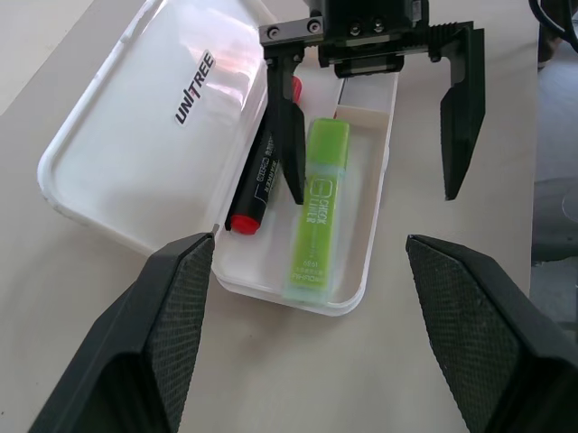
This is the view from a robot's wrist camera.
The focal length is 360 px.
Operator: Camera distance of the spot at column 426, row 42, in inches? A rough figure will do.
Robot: 6
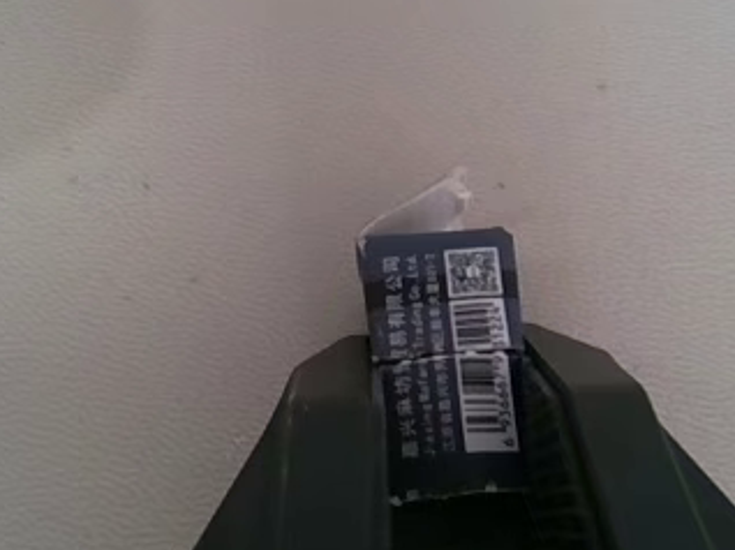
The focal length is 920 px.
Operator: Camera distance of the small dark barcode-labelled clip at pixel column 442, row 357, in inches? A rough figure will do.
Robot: 3
